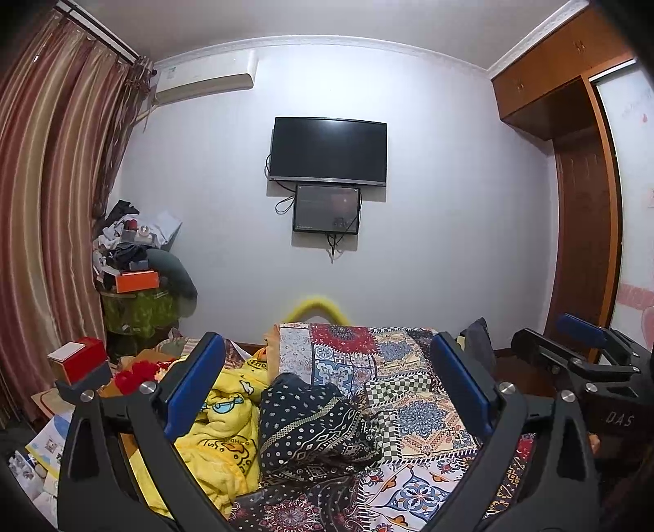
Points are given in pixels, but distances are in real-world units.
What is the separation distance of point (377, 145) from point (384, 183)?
251 millimetres

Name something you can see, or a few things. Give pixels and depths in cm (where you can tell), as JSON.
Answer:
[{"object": "orange box", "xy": [137, 280], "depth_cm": 110.6}, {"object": "red box", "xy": [80, 358]}, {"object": "navy patterned garment", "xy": [311, 430], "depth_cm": 38.0}, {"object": "bed", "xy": [409, 393], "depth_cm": 57.5}, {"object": "yellow cartoon blanket", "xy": [221, 426], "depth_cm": 40.4}, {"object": "black television", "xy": [329, 151], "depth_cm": 145.1}]

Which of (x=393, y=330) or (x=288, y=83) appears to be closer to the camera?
(x=393, y=330)

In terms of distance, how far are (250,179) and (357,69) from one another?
1147 mm

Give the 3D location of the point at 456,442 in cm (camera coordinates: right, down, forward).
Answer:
(27.4, 38.0, 38.0)

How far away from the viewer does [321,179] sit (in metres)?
1.471

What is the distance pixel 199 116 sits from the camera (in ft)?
4.786

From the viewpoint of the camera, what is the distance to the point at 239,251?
5.207ft

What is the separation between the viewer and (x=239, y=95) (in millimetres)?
1447

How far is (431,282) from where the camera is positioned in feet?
5.405

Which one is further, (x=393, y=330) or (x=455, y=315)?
(x=455, y=315)

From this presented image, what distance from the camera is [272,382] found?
0.623m

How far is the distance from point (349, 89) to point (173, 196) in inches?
58.00

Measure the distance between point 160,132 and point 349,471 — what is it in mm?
2273

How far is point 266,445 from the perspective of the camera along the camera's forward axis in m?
0.355

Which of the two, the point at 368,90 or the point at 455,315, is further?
the point at 455,315

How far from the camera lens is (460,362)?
91mm

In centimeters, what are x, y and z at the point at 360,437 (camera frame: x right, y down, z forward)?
(6.1, 32.5, 38.5)
